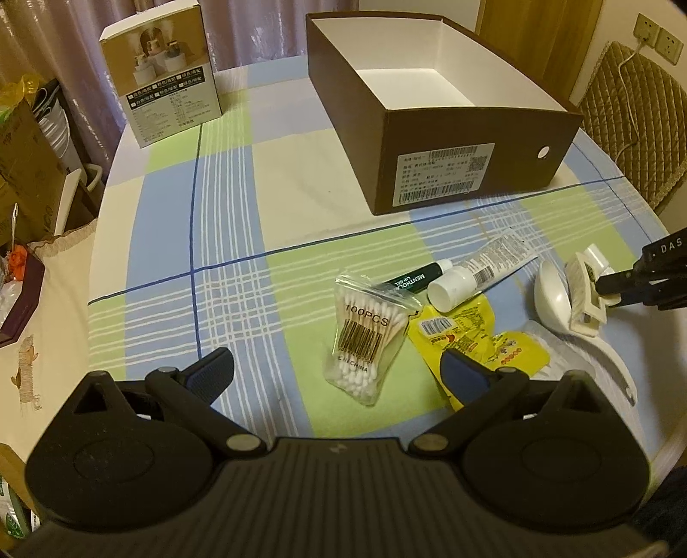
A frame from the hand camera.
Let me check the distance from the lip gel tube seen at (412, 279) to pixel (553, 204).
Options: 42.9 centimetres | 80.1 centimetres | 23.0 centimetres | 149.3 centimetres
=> 23.0 centimetres
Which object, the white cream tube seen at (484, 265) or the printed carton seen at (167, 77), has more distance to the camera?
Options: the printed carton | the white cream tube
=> the printed carton
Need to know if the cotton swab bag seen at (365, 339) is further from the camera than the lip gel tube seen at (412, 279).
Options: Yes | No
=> No
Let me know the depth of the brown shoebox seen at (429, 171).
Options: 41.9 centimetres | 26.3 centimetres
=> 26.3 centimetres
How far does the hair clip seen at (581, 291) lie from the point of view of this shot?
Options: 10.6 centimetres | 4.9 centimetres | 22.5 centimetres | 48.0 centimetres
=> 22.5 centimetres
